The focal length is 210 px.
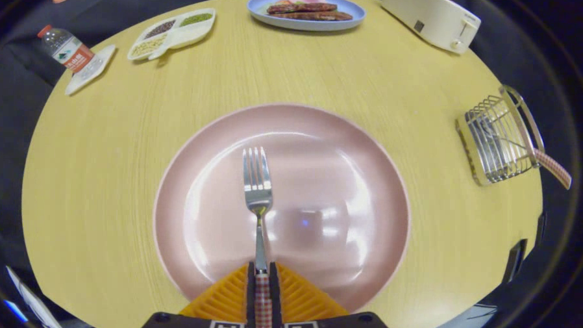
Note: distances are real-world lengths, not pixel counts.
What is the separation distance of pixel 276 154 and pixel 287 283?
11.5cm

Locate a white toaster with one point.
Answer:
(432, 12)

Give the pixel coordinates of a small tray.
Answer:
[93,73]

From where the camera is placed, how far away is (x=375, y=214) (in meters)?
0.16

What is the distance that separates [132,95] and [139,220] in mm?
195

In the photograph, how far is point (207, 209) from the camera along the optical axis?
6.20 inches

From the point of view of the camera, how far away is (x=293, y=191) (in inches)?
6.62

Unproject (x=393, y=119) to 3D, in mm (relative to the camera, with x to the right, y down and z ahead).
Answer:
(113, -58, 207)

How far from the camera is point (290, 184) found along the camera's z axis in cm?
17.0

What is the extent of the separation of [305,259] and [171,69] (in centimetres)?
30.5

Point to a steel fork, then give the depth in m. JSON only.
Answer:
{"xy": [258, 192], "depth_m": 0.161}

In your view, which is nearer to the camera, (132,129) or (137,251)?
(137,251)

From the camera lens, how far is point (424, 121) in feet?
0.69

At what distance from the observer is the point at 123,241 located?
0.489 ft

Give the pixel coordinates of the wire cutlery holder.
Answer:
(496, 137)

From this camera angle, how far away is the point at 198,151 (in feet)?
0.52

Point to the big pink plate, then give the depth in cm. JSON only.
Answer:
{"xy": [367, 154], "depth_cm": 16.8}

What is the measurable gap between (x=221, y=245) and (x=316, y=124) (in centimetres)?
14.1

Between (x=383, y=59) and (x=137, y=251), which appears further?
(x=383, y=59)

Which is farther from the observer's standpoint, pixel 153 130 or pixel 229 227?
pixel 153 130

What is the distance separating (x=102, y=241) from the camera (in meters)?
0.14

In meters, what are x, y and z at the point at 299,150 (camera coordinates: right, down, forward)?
(0.007, -0.013, 0.179)

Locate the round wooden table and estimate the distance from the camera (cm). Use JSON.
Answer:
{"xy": [107, 154], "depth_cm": 18.0}
